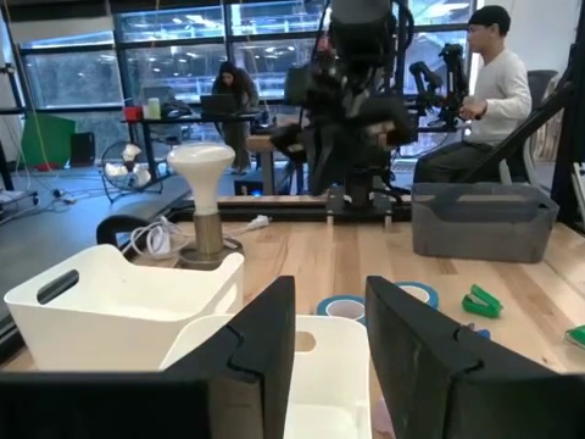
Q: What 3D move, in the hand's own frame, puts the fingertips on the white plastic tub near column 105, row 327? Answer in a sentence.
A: I can touch the white plastic tub near column 105, row 327 with my fingertips by moving 16.6 cm left, 13.3 cm down and 17.4 cm forward.
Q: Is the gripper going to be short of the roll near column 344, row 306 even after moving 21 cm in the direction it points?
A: Yep
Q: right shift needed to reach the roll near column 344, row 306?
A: Yep
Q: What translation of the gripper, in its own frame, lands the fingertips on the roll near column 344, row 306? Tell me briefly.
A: Shift 4.3 cm right, 18.8 cm down and 29.6 cm forward.
